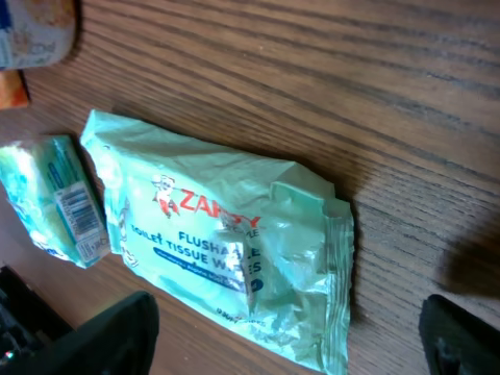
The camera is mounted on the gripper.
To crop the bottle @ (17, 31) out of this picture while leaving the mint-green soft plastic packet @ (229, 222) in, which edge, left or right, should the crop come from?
Left
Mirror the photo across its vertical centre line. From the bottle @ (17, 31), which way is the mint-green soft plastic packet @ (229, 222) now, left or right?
Left
